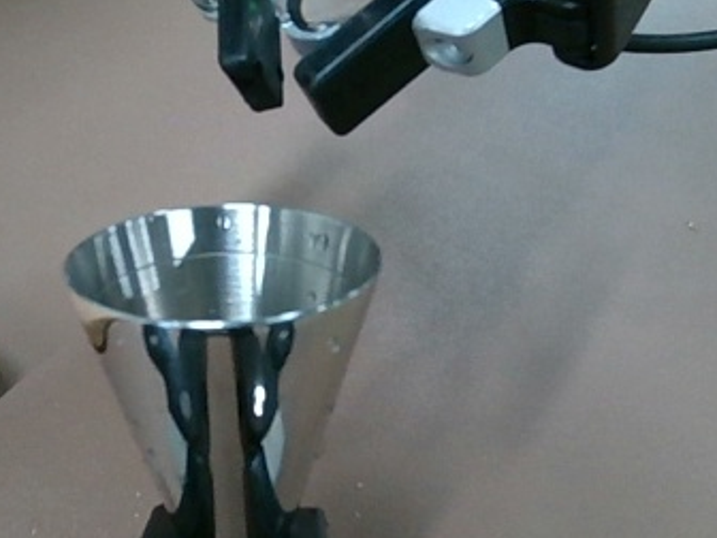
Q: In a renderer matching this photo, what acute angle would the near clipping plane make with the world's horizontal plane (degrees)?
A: approximately 45°
